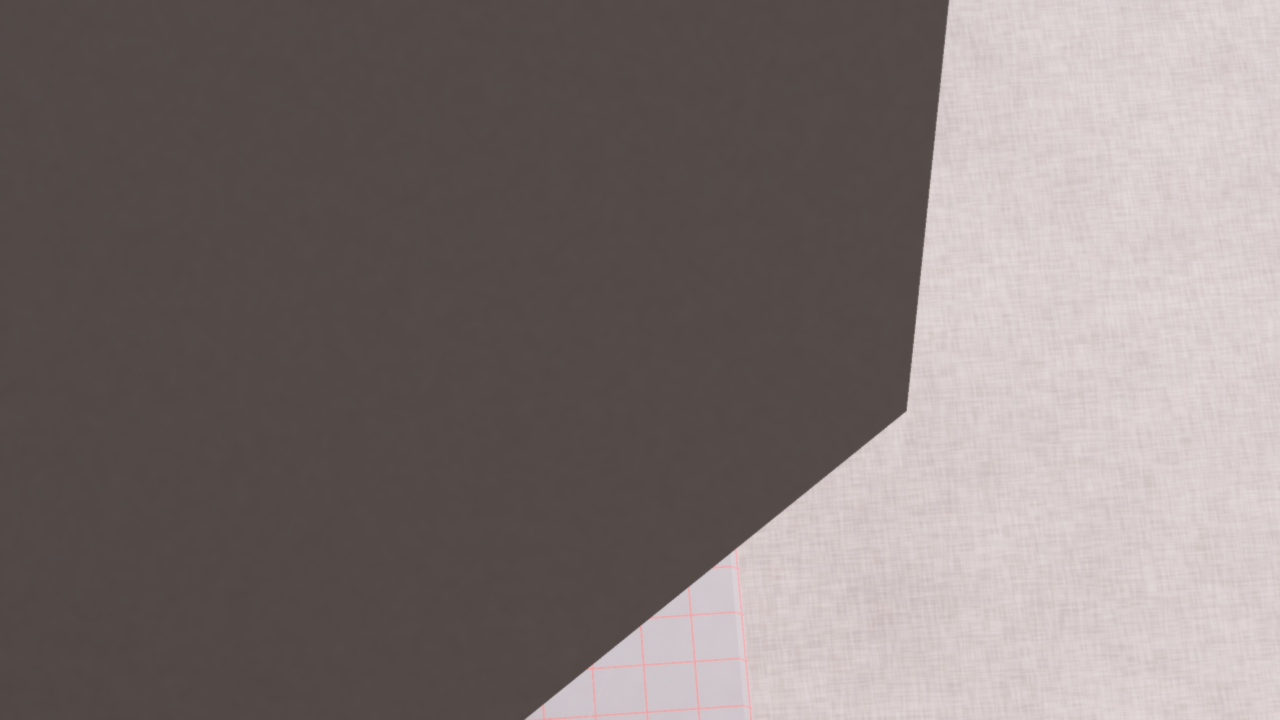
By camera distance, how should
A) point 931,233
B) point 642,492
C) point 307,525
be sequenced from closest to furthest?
1. point 307,525
2. point 642,492
3. point 931,233

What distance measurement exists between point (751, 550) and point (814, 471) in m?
0.923

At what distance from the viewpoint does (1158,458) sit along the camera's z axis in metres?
1.574

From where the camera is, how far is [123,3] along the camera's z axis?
0.369 metres

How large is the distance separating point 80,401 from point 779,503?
0.234 metres

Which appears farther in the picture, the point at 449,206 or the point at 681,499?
the point at 681,499

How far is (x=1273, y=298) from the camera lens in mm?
1617

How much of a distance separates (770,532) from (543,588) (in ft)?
3.232

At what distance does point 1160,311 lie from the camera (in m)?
1.614

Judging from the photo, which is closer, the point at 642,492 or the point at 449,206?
the point at 449,206

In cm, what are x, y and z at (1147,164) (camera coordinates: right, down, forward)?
(26.0, -10.0, 165.8)

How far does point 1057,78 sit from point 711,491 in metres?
1.115

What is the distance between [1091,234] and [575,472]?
1.115 meters

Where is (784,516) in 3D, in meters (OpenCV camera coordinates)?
(0.070, 0.075, 1.562)

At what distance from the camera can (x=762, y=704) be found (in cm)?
151.4

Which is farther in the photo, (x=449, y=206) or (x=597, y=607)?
(x=597, y=607)

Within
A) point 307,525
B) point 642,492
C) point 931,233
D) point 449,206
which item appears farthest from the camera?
point 931,233

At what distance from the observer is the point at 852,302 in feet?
1.925

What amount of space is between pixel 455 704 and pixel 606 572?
0.037 m

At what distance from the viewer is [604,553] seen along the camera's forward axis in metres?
0.586

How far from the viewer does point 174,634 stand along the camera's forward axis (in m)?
0.488

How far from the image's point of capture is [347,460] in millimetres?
488

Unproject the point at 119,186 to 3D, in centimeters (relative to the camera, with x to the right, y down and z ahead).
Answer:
(-6.3, -2.1, 39.4)
